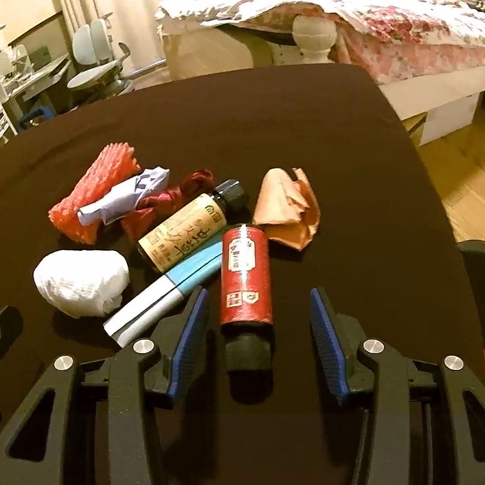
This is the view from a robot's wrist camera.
To line the white wad up horizontally with the tan bottle at (187, 234) in the image, which way should it not slide, left or right?
Left.
Sliding a ruler held flat across the picture from its bottom edge upward, which of the tube or the dark red scrap at (169, 200) does the ruler reach first?
The tube.
Which direction should a lid resting on the white wad be shifted in the image to cover the red bottle at (246, 277) instead, left or right?
Right.
Does a push to the right in the image carry the tube away from or toward the red bottle at (246, 277)?
Toward.
One statement says the dark red scrap at (169, 200) is right of the image centre; another says it is left. Which should be rejected, the first or the second?
The first.
If you ran np.flipud on the photo, which side would the pale scrap at (129, 200) appear on, right or left?
Left.
